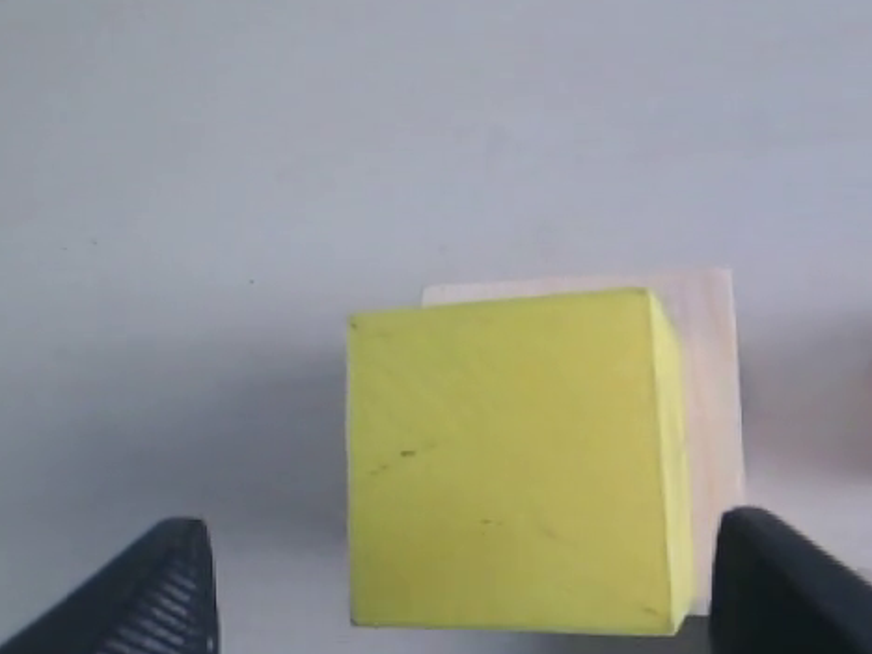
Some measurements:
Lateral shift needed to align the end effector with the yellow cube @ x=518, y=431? Right by 0.011 m
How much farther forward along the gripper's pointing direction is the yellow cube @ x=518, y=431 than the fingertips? About 0.049 m
